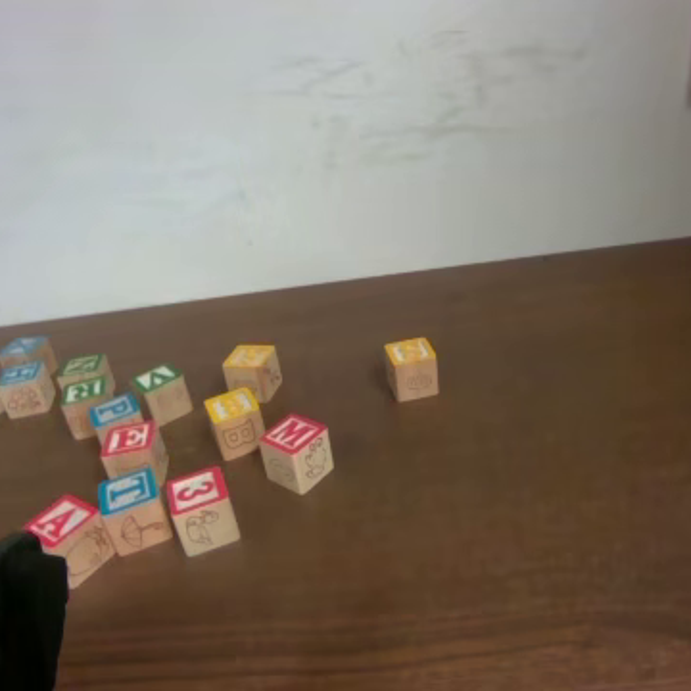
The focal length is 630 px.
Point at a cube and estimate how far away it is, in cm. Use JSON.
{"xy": [135, 517], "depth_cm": 33.0}
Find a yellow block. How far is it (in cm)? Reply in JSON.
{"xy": [229, 405], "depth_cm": 40.1}
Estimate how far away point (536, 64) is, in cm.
54.1
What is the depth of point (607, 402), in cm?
40.8
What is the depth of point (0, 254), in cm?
60.3
